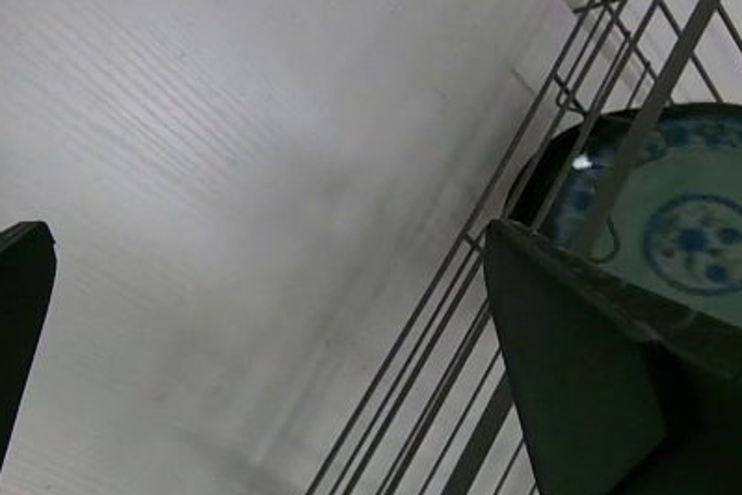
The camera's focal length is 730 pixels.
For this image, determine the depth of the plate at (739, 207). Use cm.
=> About 35.8 cm.
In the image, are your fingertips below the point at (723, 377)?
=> No.
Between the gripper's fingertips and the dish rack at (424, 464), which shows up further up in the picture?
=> The gripper's fingertips.
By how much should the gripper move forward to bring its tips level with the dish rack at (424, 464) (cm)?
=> About 4.7 cm.
